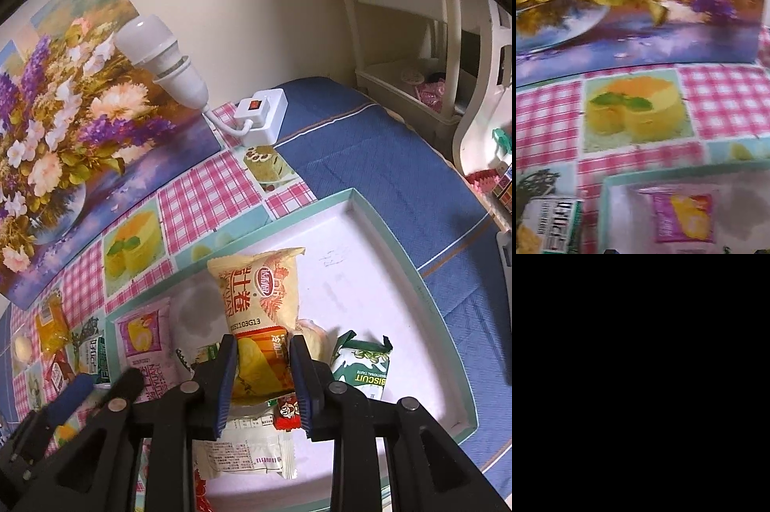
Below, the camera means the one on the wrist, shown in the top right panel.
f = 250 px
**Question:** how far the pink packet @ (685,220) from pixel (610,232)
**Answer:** 6.4 cm

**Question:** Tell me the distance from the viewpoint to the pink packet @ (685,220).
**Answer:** 15.8 cm

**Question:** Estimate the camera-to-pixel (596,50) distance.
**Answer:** 31.4 cm

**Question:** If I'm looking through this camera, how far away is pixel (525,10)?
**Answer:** 27.1 cm

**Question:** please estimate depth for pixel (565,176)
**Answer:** 23.5 cm

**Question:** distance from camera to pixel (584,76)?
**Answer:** 32.9 cm

